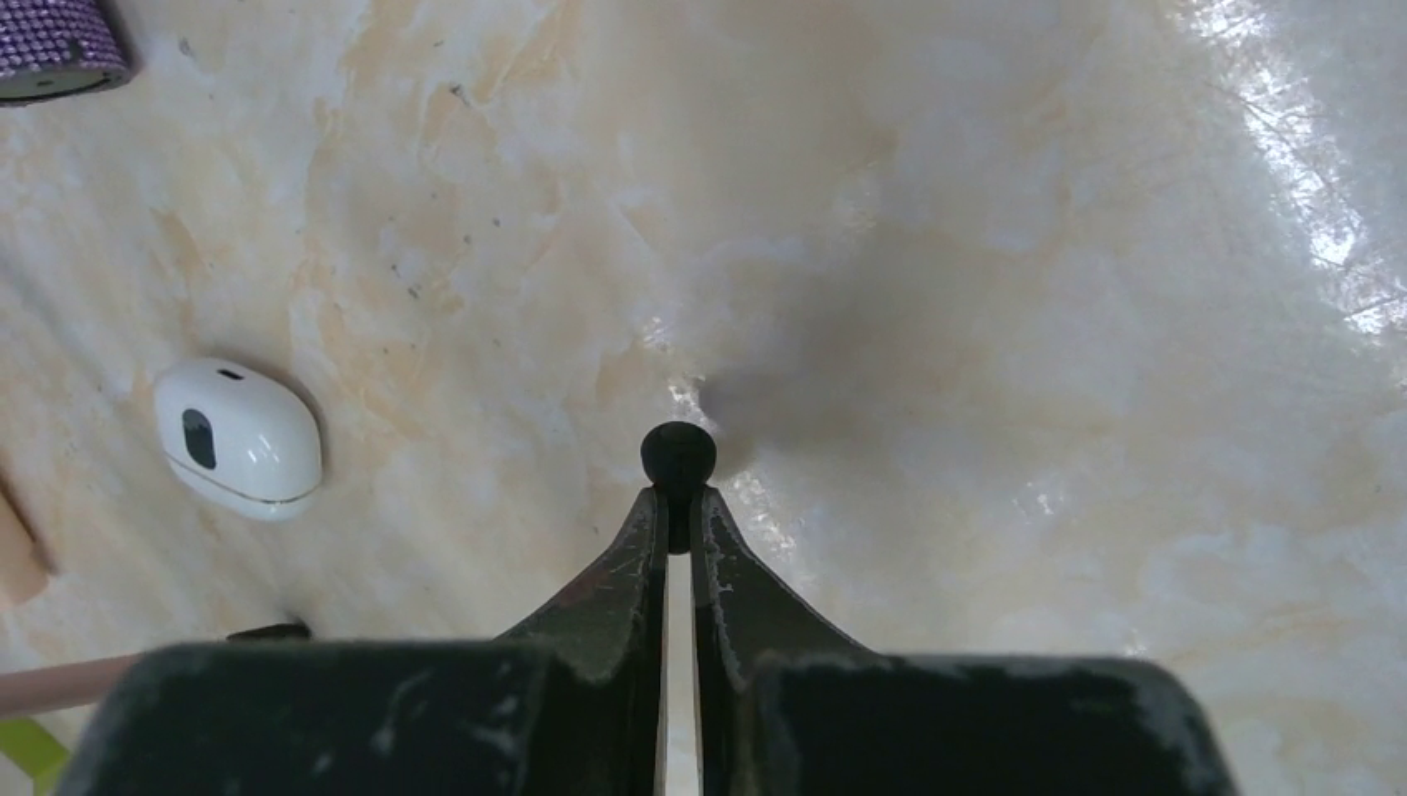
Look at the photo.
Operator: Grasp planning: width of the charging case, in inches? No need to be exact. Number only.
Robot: 2
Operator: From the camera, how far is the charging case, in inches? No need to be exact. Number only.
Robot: 8
